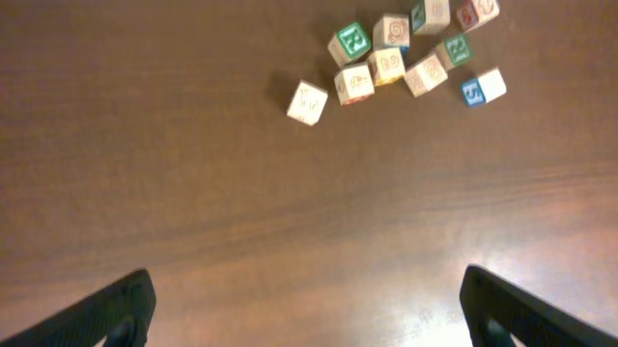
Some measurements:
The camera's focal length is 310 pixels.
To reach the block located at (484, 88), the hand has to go right.
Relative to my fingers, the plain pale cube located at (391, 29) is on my right.
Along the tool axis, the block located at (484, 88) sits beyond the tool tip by 29.1 cm.
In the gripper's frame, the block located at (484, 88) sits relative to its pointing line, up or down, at 0.4 cm up.
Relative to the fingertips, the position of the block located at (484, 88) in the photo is higher.
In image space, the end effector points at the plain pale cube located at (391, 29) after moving up.
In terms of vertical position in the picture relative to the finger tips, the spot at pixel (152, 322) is further down.
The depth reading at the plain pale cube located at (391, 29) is 33.2 cm.
